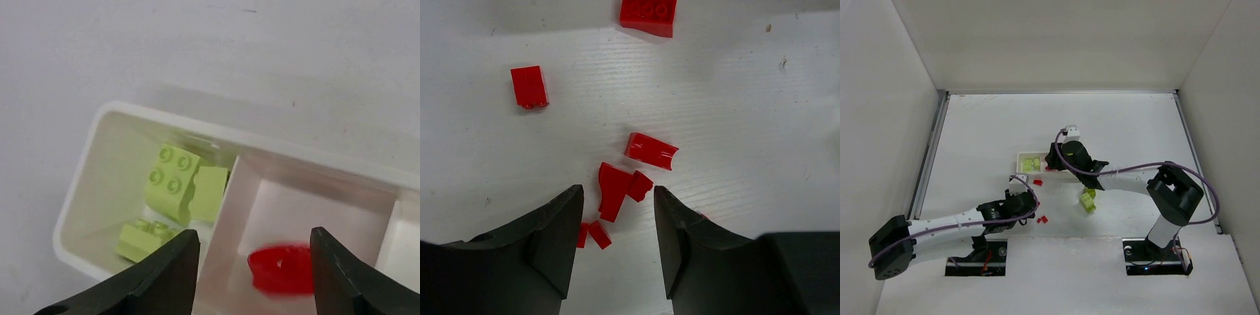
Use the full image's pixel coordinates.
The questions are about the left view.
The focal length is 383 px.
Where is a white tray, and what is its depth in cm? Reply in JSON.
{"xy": [102, 185], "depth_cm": 23.5}
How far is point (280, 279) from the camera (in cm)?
21.4
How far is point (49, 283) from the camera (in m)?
0.30
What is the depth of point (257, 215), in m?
0.24
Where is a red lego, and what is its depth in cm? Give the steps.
Pixel: (281, 270)
Opposite edges: (280, 244), (280, 295)
Size in pixels = 295 − 244 = 51 px
Physical size ≈ 3.0 cm
Depth = focal length × physical size / size in pixels = 383 × 3.0 / 51 = 22.5 cm
